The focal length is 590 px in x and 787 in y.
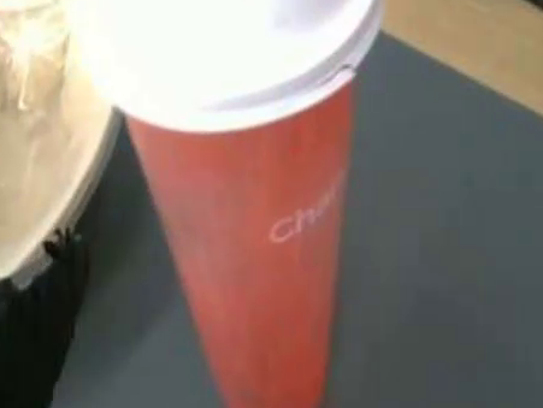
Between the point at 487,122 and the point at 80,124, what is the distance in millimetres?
266

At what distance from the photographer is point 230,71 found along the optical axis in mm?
146

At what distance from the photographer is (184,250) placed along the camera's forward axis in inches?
8.02

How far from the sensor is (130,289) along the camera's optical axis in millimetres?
347

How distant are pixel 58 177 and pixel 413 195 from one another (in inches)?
8.64

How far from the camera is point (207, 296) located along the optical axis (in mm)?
215

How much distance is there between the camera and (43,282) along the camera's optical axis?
4.03 inches

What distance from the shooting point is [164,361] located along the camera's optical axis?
320 millimetres

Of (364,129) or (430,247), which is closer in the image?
(430,247)

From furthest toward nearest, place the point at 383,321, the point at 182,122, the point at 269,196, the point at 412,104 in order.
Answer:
the point at 412,104, the point at 383,321, the point at 269,196, the point at 182,122

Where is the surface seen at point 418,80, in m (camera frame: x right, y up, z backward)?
(0.105, 0.066, -0.420)

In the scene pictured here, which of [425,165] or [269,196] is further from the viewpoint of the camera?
[425,165]

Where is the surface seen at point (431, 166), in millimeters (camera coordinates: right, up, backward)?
(103, 18, -376)

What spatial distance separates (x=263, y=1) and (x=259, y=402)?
156 mm

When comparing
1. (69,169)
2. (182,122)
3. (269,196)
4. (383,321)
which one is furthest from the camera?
(69,169)

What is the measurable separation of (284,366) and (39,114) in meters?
0.242

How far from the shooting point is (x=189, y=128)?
0.499 ft

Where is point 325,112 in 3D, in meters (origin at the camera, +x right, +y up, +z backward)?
(0.015, 0.019, -0.162)

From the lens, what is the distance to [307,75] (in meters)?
0.147

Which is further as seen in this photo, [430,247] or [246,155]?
[430,247]

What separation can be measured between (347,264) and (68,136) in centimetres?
19.0

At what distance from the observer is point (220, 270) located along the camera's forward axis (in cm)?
20.0

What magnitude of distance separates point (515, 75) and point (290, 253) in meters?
0.288
